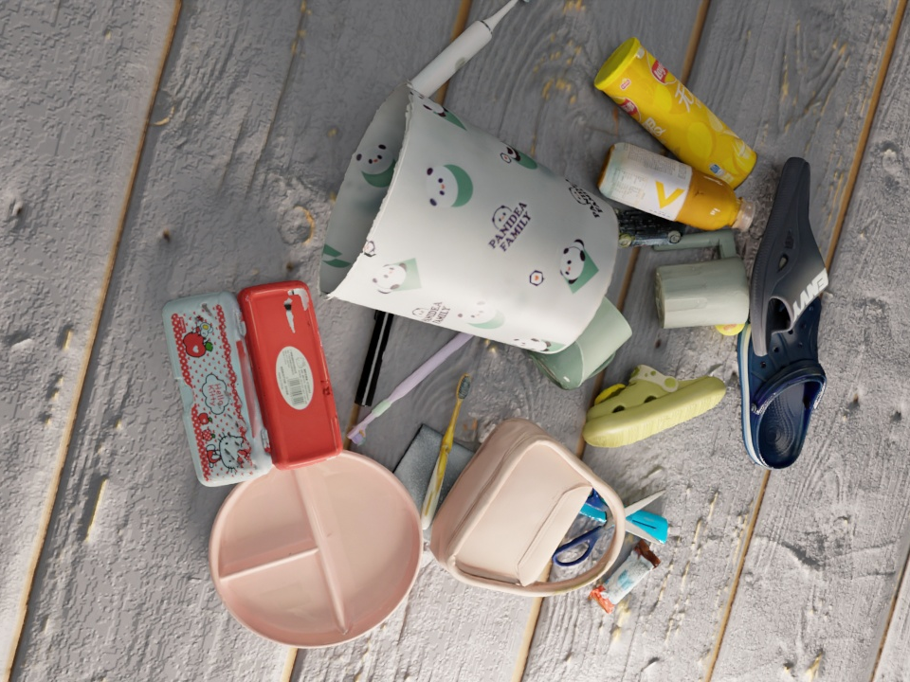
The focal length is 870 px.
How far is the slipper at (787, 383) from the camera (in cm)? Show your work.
Opposite edges: (820, 298), (757, 464)
Physical size across the line of sight ~ 23.4 cm
Size in pixels = sqrt((820 - 757)**2 + (464 - 298)**2) = 178 px
Depth = focal length * physical size / size in pixels = 870 * 23.4 / 178 = 114.4 cm
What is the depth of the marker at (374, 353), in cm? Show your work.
Opposite edges: (385, 312), (362, 406)
Physical size across the line of sight ~ 11.0 cm
Size in pixels = sqrt((385 - 362)**2 + (406 - 312)**2) = 97 px
Depth = focal length * physical size / size in pixels = 870 * 11.0 / 97 = 98.7 cm
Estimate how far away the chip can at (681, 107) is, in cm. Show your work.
Opposite edges: (609, 55), (742, 183)
Physical size across the line of sight ~ 22.2 cm
Size in pixels = sqrt((742 - 609)**2 + (183 - 55)**2) = 185 px
Depth = focal length * physical size / size in pixels = 870 * 22.2 / 185 = 104.4 cm
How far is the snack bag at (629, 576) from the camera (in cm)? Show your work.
Opposite edges: (651, 550), (598, 604)
Physical size across the line of sight ~ 9.8 cm
Size in pixels = sqrt((651 - 598)**2 + (604 - 550)**2) = 76 px
Depth = focal length * physical size / size in pixels = 870 * 9.8 / 76 = 112.2 cm
